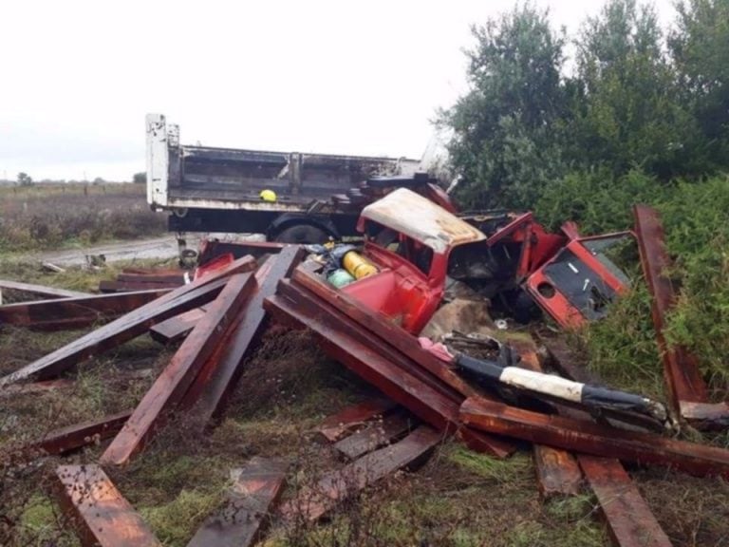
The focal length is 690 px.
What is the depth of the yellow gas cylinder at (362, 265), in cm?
615.2
